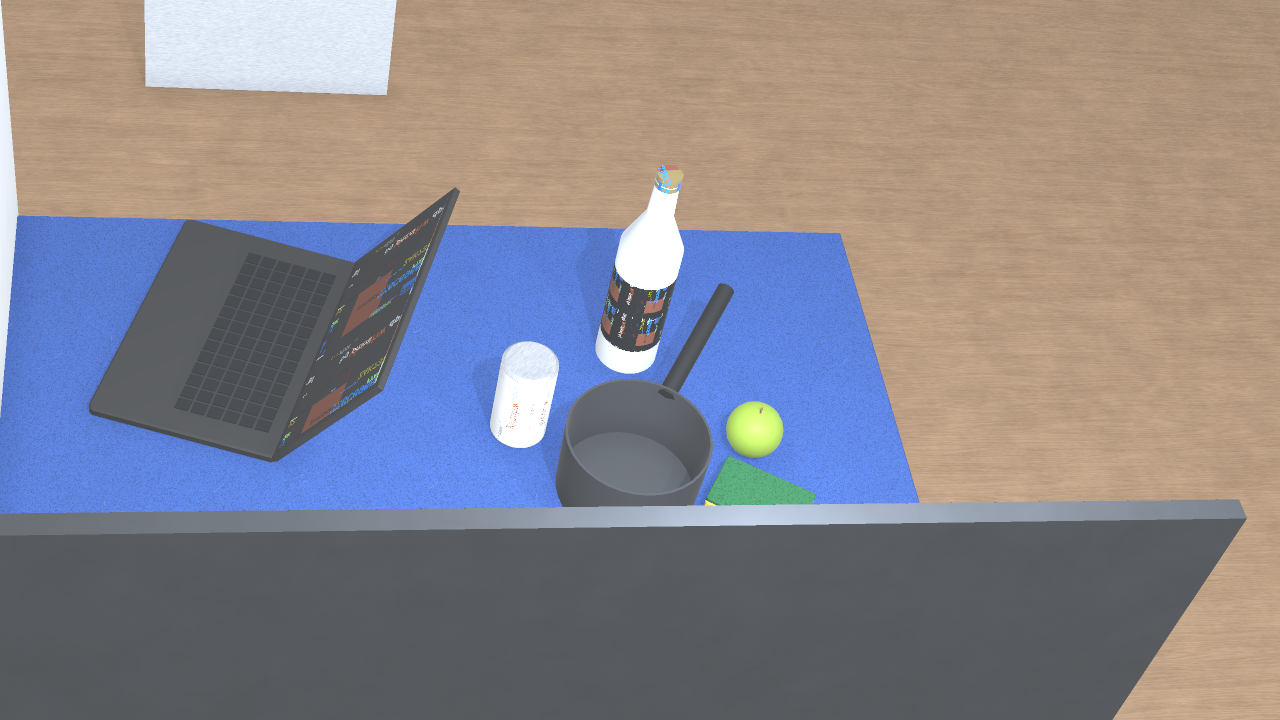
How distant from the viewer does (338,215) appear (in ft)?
11.577

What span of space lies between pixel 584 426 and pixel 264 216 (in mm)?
1383

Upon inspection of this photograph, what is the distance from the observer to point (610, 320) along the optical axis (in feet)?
7.733

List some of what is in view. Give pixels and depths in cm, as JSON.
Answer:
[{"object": "laptop", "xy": [266, 336], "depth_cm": 232.6}, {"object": "can", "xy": [524, 394], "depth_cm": 222.1}]

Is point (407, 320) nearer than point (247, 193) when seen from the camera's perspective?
Yes

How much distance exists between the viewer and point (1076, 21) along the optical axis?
14.182ft

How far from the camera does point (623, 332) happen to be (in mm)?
2354

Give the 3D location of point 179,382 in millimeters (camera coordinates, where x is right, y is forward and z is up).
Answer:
(-531, 2259, -26)

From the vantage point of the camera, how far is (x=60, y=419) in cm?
220.9

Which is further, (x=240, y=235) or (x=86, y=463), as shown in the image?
(x=240, y=235)

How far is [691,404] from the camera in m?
2.262

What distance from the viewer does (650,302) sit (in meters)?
2.313

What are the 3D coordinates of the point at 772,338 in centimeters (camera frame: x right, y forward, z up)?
(16.8, 248.9, 2.7)

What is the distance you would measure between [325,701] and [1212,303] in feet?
8.412

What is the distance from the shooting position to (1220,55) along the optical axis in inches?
170.57

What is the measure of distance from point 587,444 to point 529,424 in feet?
0.287

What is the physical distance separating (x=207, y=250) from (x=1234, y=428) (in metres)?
2.007

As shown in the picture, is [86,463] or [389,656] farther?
[86,463]
